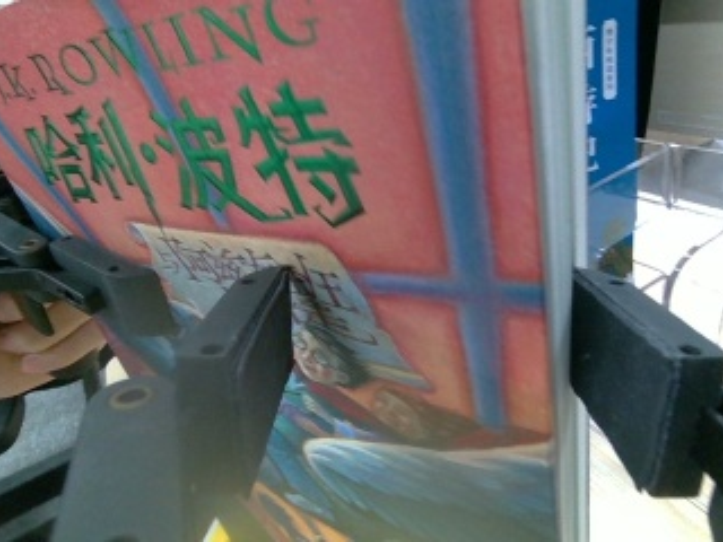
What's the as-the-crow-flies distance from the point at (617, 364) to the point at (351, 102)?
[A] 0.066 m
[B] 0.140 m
[A]
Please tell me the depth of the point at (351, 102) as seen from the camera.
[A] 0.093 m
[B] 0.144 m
[A]
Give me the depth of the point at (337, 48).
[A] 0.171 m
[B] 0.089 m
[B]
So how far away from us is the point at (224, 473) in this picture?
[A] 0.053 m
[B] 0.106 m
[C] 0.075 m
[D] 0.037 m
[C]
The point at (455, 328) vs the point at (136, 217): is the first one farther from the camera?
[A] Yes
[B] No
[B]
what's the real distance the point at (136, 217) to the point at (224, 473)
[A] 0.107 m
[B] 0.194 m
[A]
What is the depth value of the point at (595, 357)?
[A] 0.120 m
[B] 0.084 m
[B]
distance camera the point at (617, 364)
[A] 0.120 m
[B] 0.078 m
[B]
